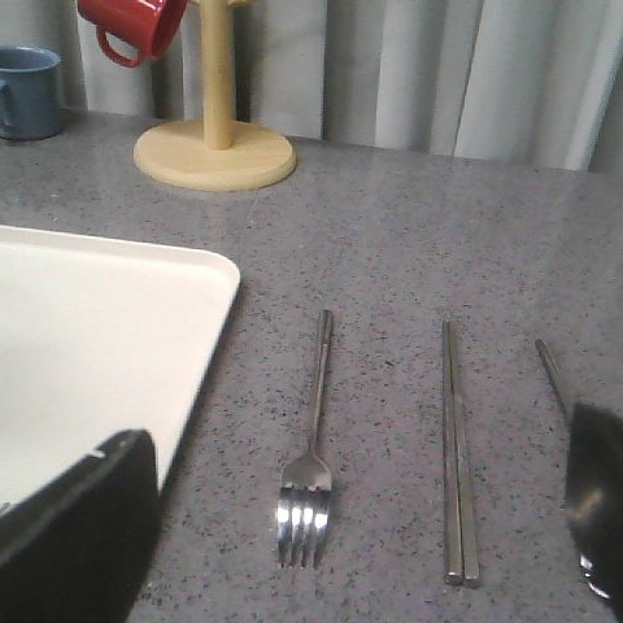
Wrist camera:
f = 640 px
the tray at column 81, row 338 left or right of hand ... Left.
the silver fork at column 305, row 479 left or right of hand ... Left.
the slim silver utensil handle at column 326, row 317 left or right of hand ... Left.
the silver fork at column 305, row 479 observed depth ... 0.30 metres.
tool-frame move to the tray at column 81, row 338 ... 0.17 metres left, then 0.09 metres down, then 0.25 metres forward.
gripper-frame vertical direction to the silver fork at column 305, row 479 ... Down.
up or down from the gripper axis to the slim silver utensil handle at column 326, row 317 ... Down.
